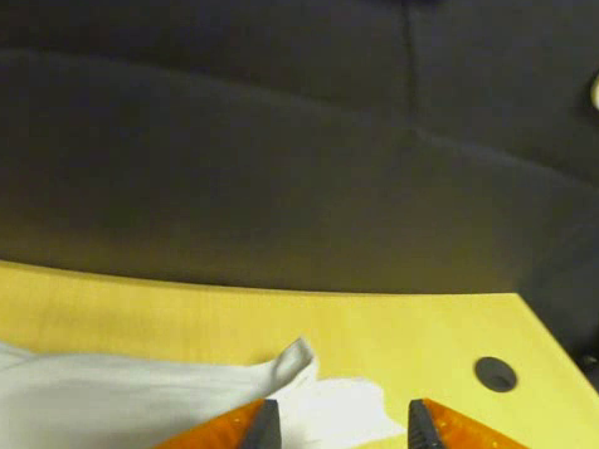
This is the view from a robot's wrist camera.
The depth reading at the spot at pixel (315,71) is 19.2 centimetres.
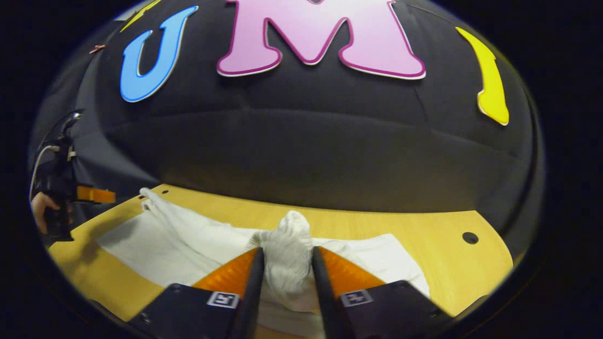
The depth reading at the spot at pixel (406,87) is 25.3 centimetres.
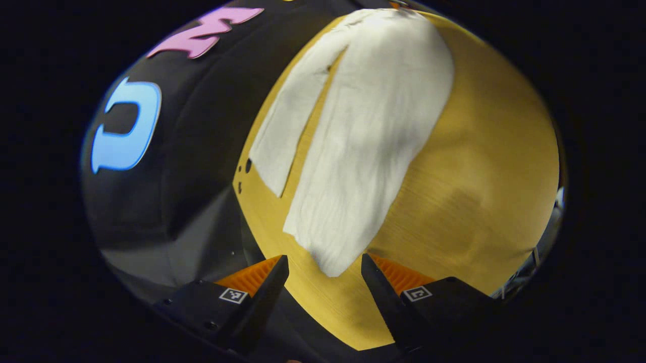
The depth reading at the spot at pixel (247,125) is 50.9 centimetres.
